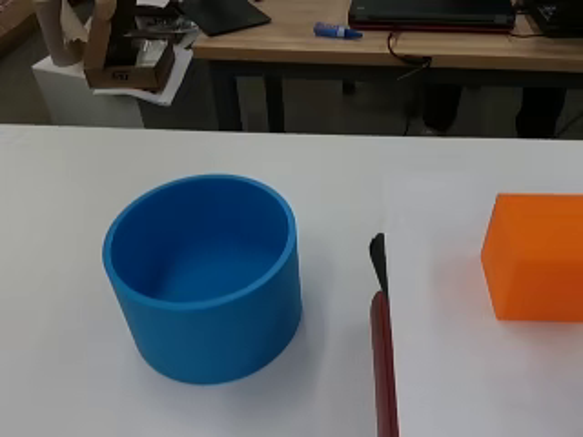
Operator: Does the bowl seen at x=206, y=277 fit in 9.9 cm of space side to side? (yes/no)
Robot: No.
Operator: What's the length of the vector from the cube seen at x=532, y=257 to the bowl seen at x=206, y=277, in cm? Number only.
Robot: 36.1
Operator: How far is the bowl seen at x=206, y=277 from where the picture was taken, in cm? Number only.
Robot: 57.1
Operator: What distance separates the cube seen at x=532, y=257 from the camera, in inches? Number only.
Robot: 11.0
